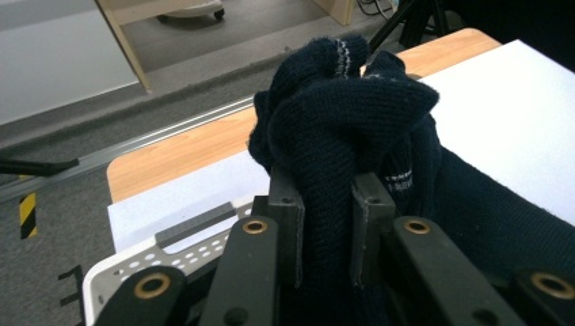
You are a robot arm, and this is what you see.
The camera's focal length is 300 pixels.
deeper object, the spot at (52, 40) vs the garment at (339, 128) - the spot at (52, 40)
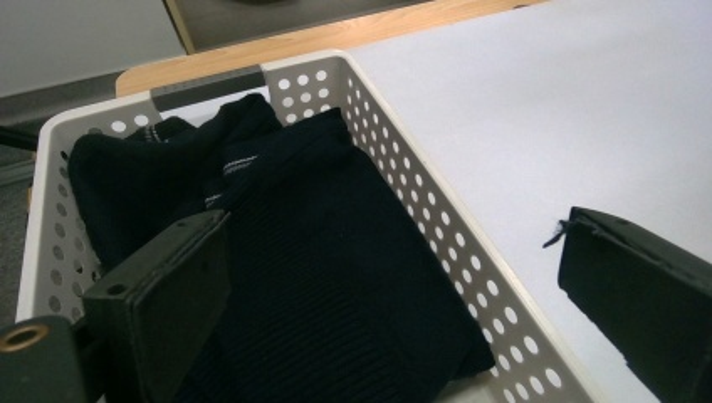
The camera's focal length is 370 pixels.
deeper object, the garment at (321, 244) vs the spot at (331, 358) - the garment at (321, 244)
